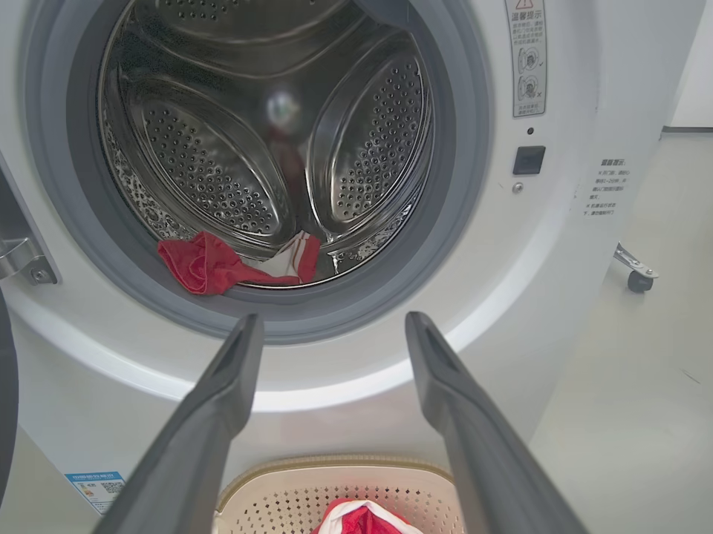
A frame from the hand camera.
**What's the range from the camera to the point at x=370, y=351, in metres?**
0.376

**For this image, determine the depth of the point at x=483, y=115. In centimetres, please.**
27.7

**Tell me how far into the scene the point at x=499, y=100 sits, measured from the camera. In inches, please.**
10.8

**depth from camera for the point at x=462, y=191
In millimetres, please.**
309

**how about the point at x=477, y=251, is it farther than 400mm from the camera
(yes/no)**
No.

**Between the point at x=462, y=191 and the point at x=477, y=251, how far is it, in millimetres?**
59

